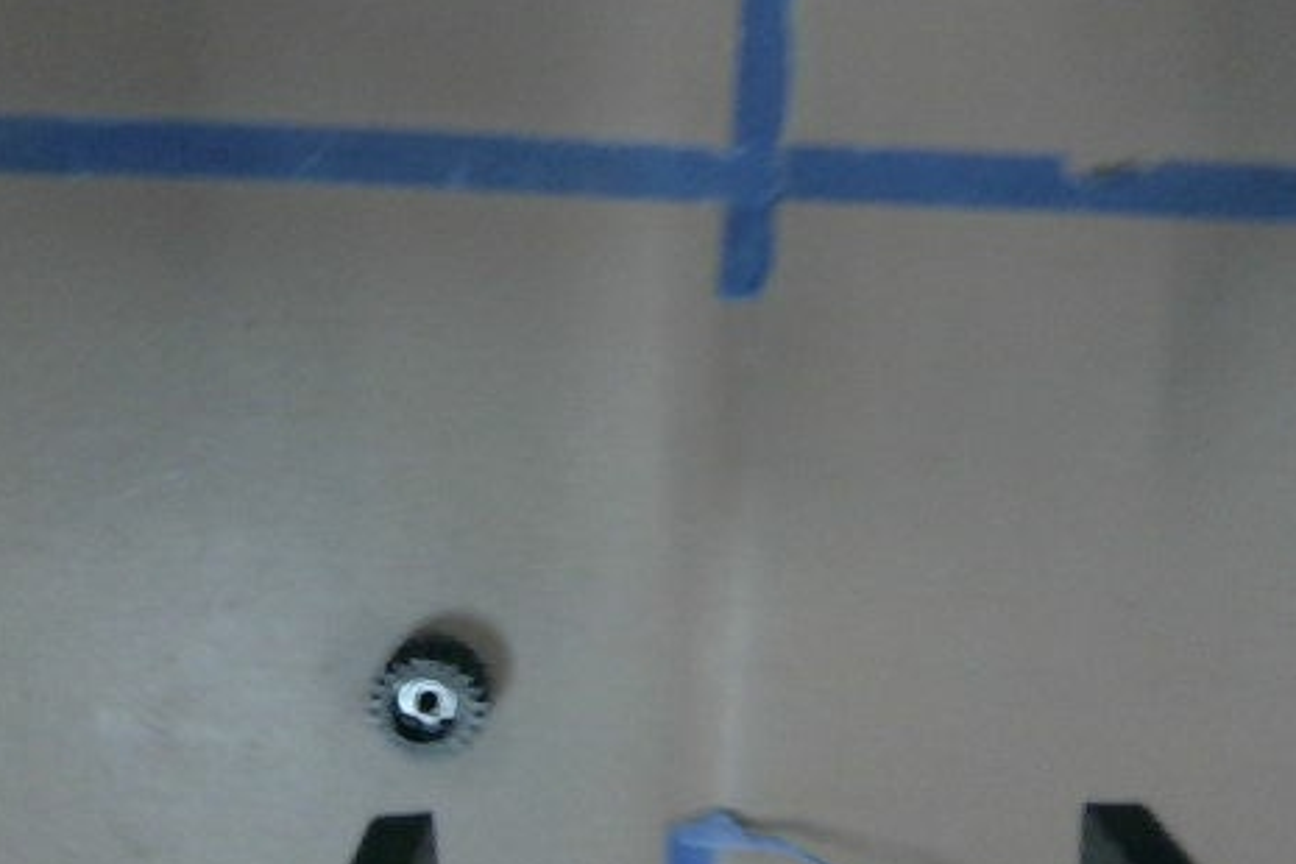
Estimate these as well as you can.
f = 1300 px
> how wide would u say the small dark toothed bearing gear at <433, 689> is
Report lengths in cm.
approximately 2.1 cm
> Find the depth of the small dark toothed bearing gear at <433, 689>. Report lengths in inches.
approximately 9.7 in
